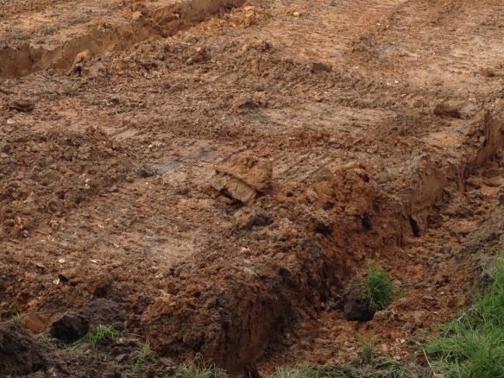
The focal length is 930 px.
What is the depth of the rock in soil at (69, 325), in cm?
465.2
